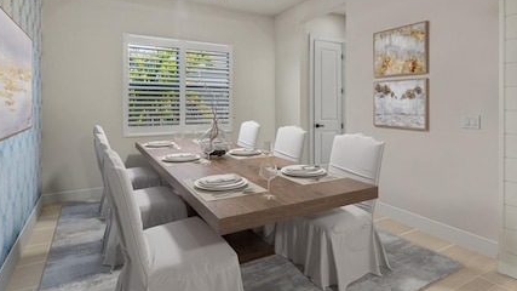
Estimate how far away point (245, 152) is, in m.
2.72
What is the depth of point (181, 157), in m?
2.43
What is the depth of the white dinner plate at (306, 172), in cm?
194.4
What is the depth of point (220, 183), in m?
1.69
